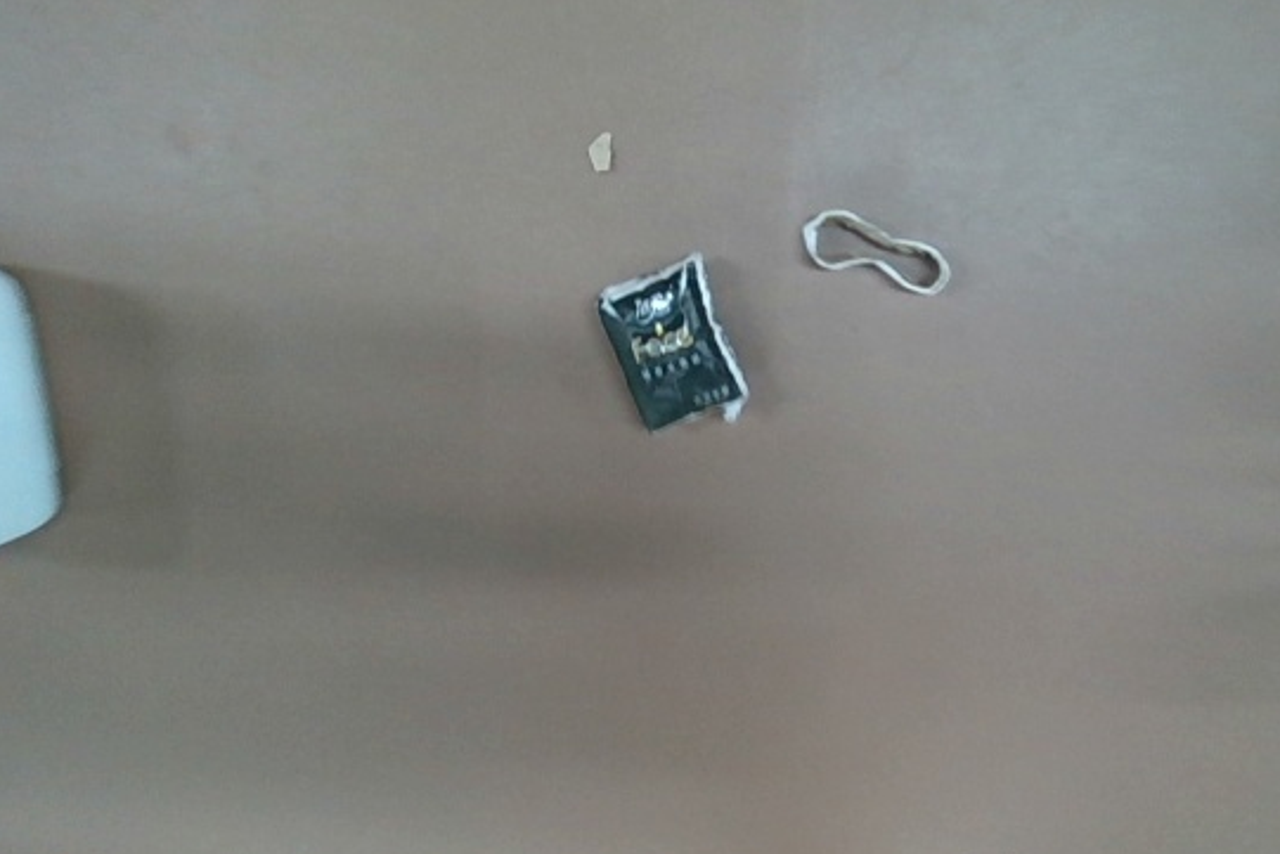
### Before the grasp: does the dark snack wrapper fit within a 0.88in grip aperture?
no

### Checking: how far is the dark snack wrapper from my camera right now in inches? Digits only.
17.1

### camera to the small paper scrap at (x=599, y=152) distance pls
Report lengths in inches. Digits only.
17.3

